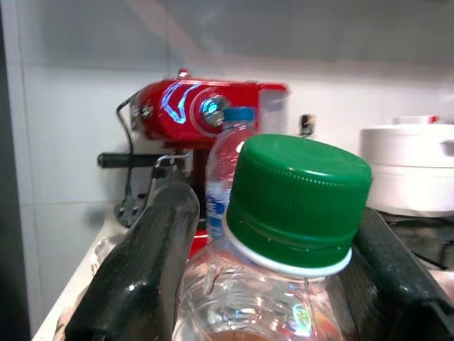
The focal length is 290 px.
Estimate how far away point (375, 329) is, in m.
0.06
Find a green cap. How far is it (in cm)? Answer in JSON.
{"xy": [300, 190], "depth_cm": 5.7}
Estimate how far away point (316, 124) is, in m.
0.76
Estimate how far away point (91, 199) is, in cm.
59.4
